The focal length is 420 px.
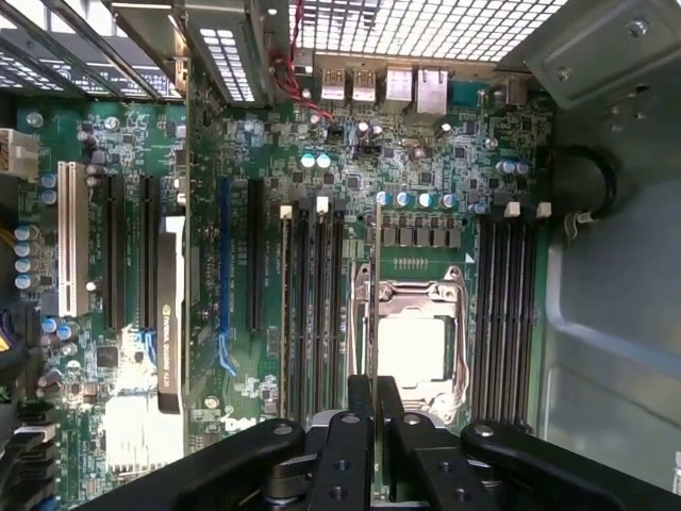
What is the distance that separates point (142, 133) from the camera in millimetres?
243

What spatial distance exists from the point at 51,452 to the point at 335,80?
273 mm

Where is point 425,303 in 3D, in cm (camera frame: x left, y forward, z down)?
(-5.3, 25.9, 2.7)

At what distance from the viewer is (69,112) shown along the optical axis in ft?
0.780

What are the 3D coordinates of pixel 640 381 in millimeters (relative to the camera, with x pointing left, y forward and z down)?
(-142, 195, 57)

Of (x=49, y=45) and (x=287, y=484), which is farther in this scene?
(x=49, y=45)

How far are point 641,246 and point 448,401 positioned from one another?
0.140m

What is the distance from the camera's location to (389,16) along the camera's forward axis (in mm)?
175

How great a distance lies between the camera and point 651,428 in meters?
0.188

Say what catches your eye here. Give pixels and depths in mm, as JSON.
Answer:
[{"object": "CPU socket", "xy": [417, 346], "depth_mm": 258}]

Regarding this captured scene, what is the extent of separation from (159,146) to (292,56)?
0.311 ft

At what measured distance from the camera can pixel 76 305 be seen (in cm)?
23.0

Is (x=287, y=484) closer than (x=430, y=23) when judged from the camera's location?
Yes

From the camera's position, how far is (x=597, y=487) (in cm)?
7.8

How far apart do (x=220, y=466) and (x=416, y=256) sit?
197mm

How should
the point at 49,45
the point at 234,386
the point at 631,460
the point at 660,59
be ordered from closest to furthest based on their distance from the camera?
the point at 660,59 < the point at 49,45 < the point at 631,460 < the point at 234,386

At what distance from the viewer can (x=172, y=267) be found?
181 millimetres

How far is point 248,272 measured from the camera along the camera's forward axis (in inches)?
9.88
